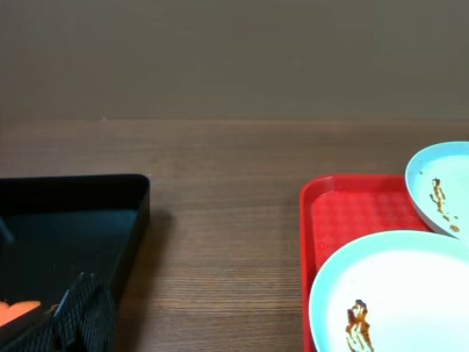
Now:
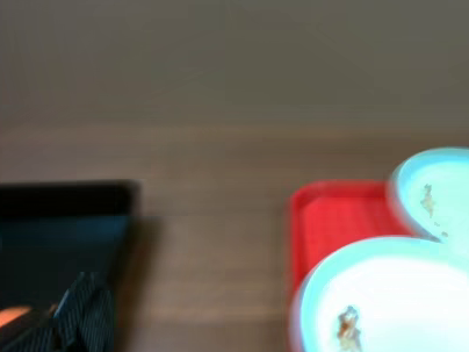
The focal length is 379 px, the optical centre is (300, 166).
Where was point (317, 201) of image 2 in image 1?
[327, 195]
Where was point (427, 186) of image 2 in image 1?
[436, 179]
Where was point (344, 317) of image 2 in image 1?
[353, 311]
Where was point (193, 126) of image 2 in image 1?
[200, 119]
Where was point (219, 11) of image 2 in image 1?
[226, 3]
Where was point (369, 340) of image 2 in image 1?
[377, 335]
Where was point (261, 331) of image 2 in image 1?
[271, 324]
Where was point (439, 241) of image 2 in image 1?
[449, 234]
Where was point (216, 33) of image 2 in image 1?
[223, 25]
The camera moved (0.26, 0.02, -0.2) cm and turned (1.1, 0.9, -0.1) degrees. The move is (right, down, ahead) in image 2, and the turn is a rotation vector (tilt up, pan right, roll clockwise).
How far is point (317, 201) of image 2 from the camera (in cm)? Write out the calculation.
Same point in image 1: (327, 195)
Lens distortion: small
With the camera's turn undone = (327, 195) rotated by (-1.1, -0.9, 0.1) degrees = (321, 202)
Disparity in x = 321 - 317 = 4 px, too small to triangulate
Depth ≈ 42.7 cm
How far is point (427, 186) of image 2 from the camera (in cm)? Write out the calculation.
Same point in image 1: (436, 179)
Lens distortion: small
With the camera's turn undone = (436, 179) rotated by (-1.1, -0.9, 0.1) degrees = (429, 186)
Disparity in x = 429 - 427 = 2 px, too small to triangulate
Depth ≈ 43.6 cm
